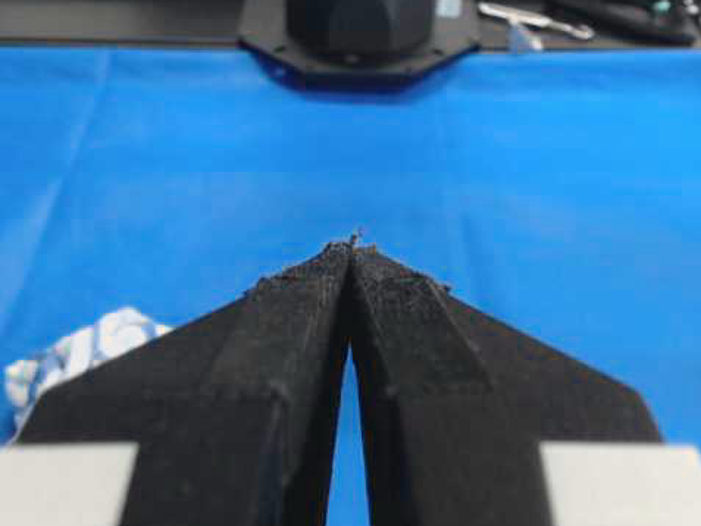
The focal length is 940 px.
Please report the distance between the lens and the spot at (697,69). (in inches) Just the number. 30.0
Kindly provide the distance between the spot at (162,25) and the spot at (140,425). (in inches) Just the number. 32.4
What's nearer the camera in this picture, the spot at (162,25) or the spot at (566,393)? spot at (566,393)
